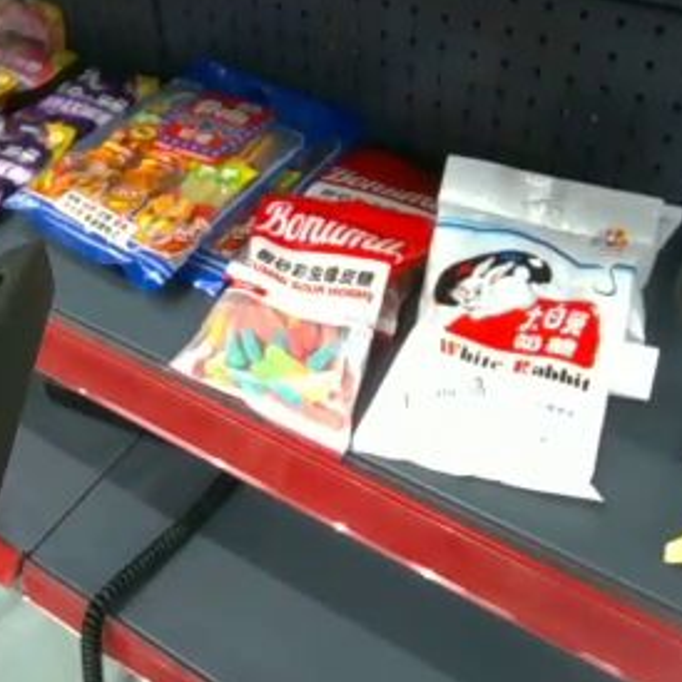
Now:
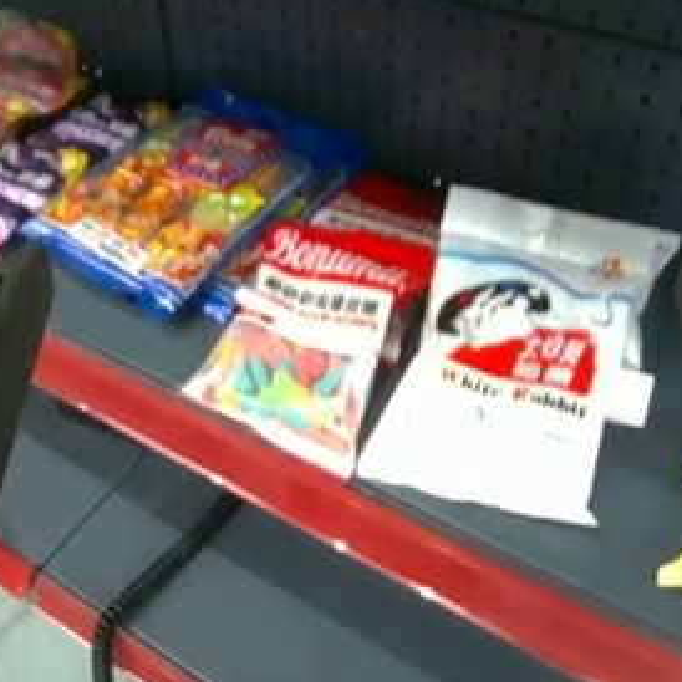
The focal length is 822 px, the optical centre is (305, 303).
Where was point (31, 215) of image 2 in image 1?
[16, 188]
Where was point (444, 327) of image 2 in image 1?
[442, 298]
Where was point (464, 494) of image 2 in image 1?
[463, 469]
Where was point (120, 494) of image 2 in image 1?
[111, 479]
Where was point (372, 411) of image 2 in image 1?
[368, 385]
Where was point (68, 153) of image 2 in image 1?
[55, 126]
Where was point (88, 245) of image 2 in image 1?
[74, 217]
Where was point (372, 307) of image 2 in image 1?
[367, 278]
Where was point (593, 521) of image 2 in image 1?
[597, 496]
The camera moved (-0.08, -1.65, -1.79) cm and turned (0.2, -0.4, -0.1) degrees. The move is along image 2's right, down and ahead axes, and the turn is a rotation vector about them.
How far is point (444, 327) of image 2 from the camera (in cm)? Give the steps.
Same point in image 1: (442, 298)
Lens distortion: small
Corrected for the turn = (442, 298) rotated by (-0.2, 0.4, 0.1) degrees = (448, 301)
Shift in y = 301 − 327 = -26 px
Pixels from centre = 301 − 303 = -2 px
Depth = (focal length × move down − pixels from centre × move ahead) / shift = (822 × (-1.65) − (-2) × (-1.79)) / (-26) = (-1356.3 − 3.58) / (-26) = -1359.88 / (-26) = 52.3 cm
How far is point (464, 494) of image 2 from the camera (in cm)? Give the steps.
Same point in image 1: (463, 469)
Lens distortion: small
Corrected for the turn = (463, 469) rotated by (-0.2, 0.4, 0.1) degrees = (469, 472)
Shift in y = 472 − 494 = -22 px
Pixels from centre = 472 − 303 = 169 px
Depth = (focal length × move down − pixels from centre × move ahead) / shift = (822 × (-1.65) − 169 × (-1.79)) / (-22) = (-1356.3 − (-302.51)) / (-22) = -1053.79 / (-22) = 47.9 cm
